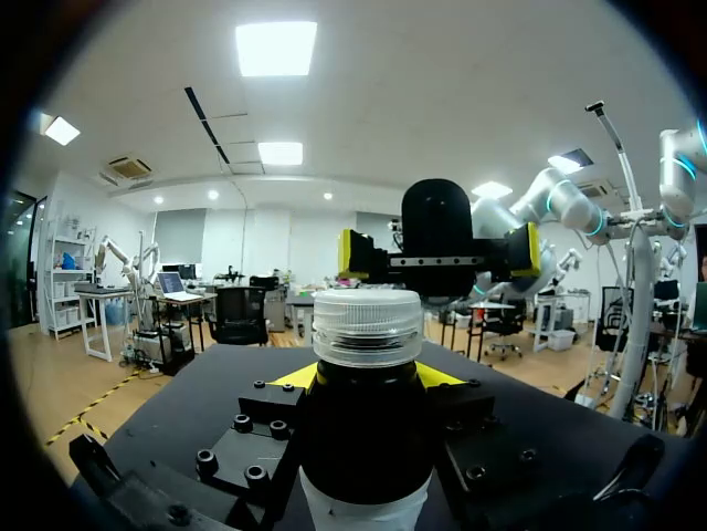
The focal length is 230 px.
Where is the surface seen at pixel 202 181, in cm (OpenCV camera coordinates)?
(-205.3, -118.0, 237.3)

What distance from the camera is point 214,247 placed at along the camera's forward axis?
3.117 meters

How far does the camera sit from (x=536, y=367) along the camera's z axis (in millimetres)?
2114

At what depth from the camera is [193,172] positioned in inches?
86.30

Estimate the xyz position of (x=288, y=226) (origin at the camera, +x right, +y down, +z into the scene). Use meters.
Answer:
(-1.129, -0.732, 3.519)

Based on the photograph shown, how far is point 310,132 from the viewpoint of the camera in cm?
188.1

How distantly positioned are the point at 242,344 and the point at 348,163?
7.205 feet

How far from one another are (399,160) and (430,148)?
422 mm

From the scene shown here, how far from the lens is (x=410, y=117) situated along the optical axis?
1.683 meters

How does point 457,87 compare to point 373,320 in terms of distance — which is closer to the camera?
point 373,320

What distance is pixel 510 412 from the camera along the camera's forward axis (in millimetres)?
266

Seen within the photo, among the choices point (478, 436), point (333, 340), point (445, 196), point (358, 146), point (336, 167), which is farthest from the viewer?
point (336, 167)

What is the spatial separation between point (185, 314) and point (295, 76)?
2.645 m

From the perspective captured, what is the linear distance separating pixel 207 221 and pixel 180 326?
2075 millimetres

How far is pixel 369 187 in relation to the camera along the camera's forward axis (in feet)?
10.051

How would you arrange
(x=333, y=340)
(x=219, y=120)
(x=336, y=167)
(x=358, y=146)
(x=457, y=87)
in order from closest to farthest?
(x=333, y=340)
(x=457, y=87)
(x=219, y=120)
(x=358, y=146)
(x=336, y=167)

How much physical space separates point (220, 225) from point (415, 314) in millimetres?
3880

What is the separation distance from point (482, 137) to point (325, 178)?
1951 mm

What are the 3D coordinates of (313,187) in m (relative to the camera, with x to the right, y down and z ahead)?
(-0.638, -1.145, 2.961)

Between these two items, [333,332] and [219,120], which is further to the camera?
[219,120]

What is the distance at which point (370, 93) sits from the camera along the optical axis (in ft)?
4.568

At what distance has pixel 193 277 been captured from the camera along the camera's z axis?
292.5 cm

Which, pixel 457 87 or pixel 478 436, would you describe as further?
pixel 457 87
